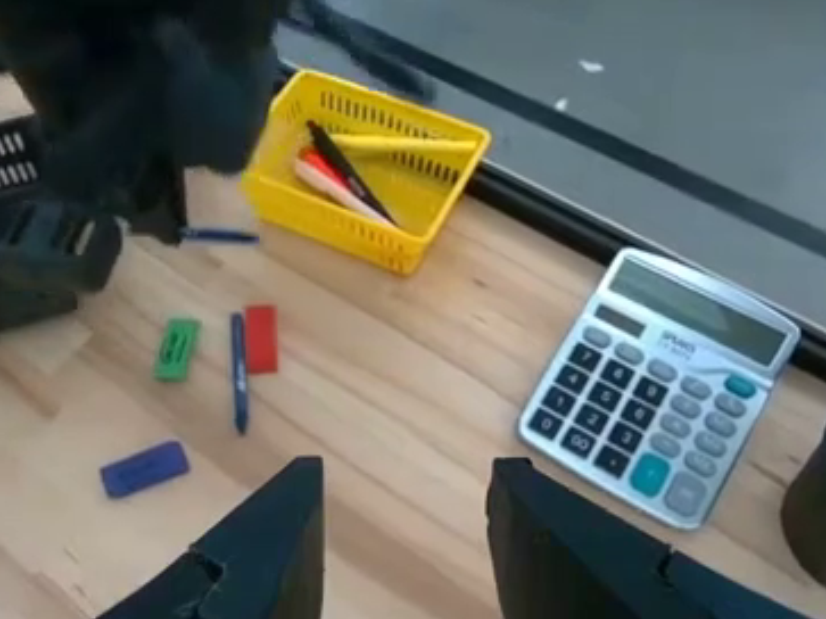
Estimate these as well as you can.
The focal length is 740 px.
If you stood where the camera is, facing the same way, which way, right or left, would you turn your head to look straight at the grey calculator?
right
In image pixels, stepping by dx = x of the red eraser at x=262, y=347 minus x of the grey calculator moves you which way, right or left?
left
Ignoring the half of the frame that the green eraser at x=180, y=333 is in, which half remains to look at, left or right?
right
